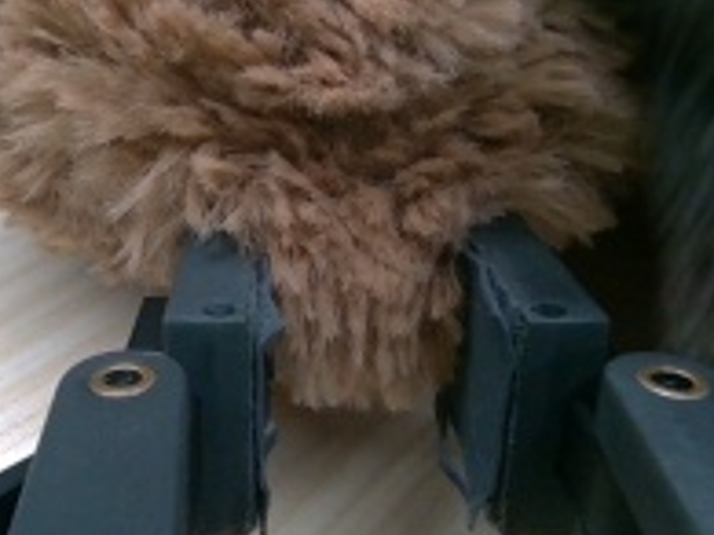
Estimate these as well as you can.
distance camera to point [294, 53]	0.08 metres
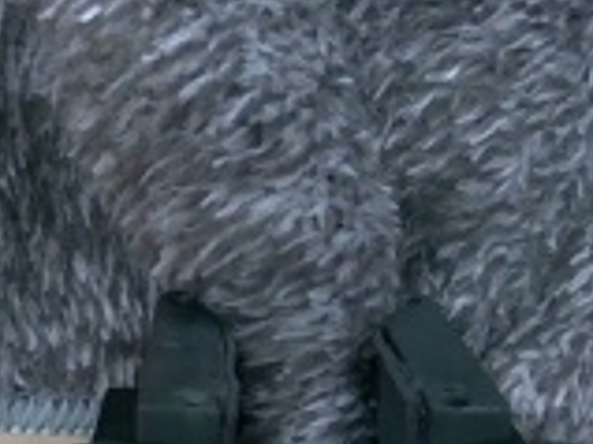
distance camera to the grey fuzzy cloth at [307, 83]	0.09 metres
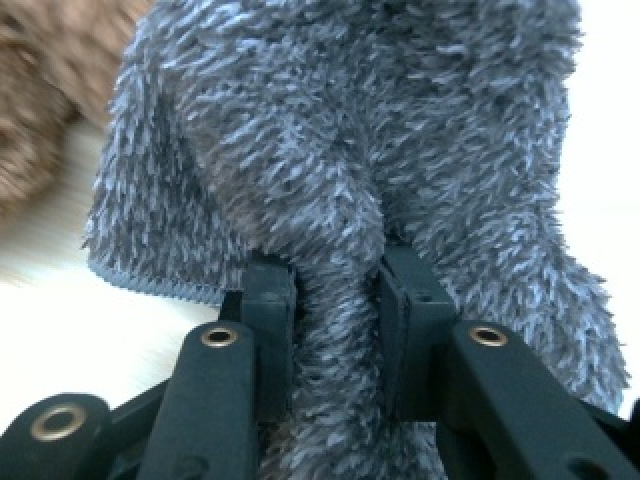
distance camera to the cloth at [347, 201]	0.09 metres
